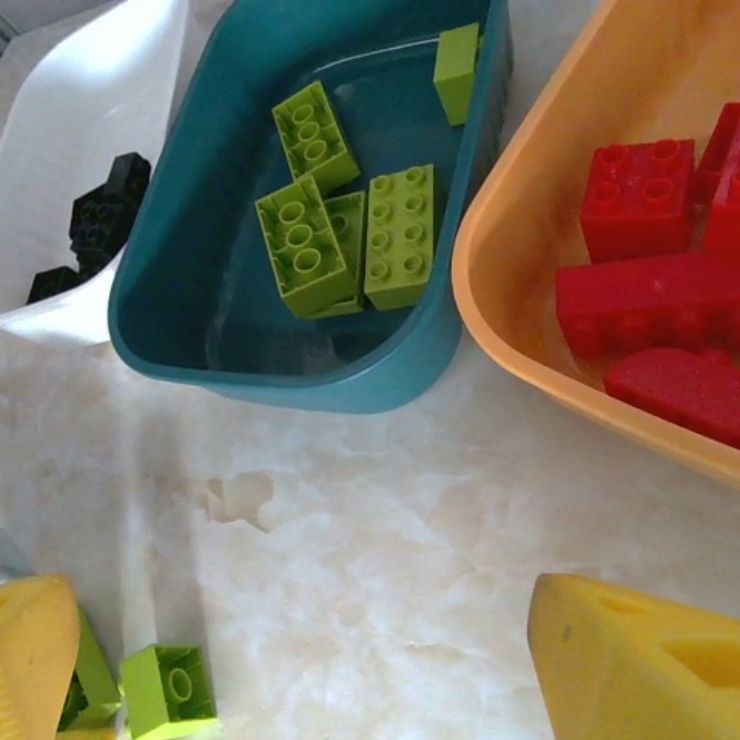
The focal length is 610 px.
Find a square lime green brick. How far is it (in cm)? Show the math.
Location: (165, 679)
Edge pixels: (125, 698), (207, 683)
Span in pixels = sqrt((207 - 125)^2 + (698 - 683)^2) = 83 px
Physical span: about 3.5 cm
Depth = focal length * physical span / span in pixels = 610 * 3.5 / 83 = 25.7 cm
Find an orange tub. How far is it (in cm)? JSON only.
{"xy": [651, 70], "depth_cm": 24.5}
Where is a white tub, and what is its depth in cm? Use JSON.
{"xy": [100, 99], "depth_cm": 47.2}
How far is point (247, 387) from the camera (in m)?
0.228
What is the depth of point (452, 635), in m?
0.222
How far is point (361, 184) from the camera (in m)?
0.325
